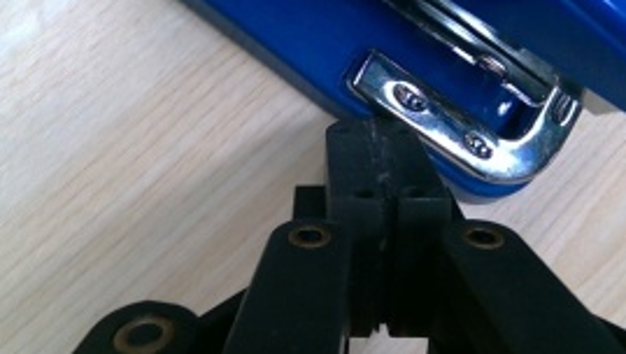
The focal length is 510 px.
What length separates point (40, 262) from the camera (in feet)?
0.325

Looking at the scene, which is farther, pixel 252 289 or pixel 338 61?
pixel 338 61

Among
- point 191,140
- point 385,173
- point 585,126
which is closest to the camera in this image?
point 385,173

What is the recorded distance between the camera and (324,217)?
8.5cm

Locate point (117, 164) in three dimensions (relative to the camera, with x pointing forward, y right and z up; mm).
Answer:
(102, -39, 3)

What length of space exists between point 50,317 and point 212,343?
0.051m

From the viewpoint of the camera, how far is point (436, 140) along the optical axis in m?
0.097

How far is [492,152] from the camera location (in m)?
0.097

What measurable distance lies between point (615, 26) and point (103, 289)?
0.103 metres

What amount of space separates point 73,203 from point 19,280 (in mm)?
17

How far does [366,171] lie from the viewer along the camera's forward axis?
0.083m

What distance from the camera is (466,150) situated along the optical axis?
0.318 feet

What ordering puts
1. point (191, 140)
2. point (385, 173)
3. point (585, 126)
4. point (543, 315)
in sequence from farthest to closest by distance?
point (585, 126) → point (191, 140) → point (385, 173) → point (543, 315)

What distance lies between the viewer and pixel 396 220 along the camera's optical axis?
77 mm

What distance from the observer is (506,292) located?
2.47 inches

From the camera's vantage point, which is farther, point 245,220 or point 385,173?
point 245,220

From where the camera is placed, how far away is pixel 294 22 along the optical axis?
10.1 centimetres

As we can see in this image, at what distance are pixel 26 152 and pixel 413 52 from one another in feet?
0.253

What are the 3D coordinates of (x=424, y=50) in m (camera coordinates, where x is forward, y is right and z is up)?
(0.099, 0.022, 0.025)

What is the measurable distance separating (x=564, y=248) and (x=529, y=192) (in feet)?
0.057

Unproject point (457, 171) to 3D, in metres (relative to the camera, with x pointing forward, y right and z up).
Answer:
(0.100, 0.029, 0.001)

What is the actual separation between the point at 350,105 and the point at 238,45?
2.9 cm

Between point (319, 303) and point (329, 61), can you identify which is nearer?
point (319, 303)
